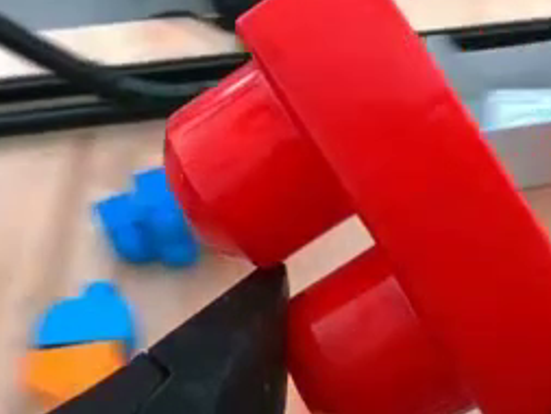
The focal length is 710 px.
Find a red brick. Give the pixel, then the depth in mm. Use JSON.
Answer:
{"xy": [390, 264], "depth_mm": 87}

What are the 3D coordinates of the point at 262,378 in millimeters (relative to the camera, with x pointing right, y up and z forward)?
(-1, -20, 84)

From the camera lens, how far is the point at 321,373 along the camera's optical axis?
95 mm

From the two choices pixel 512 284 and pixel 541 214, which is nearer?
pixel 512 284

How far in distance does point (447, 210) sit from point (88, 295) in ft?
1.56

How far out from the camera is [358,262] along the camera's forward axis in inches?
3.93

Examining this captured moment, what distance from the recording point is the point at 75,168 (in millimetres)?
673

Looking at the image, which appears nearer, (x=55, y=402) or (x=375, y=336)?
(x=375, y=336)

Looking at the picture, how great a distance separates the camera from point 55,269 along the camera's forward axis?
0.59 m

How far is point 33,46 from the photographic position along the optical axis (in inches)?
25.53

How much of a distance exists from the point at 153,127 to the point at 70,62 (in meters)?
0.10

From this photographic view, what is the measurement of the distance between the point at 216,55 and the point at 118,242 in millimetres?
254

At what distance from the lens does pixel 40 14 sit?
2452 millimetres

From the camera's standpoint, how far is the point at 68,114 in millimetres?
707

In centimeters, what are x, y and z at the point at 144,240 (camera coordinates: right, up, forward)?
(-10.0, -2.6, 57.0)

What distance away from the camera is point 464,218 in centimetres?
8.4

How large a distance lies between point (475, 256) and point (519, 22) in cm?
70.6

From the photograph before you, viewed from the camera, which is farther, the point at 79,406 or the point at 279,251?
the point at 279,251
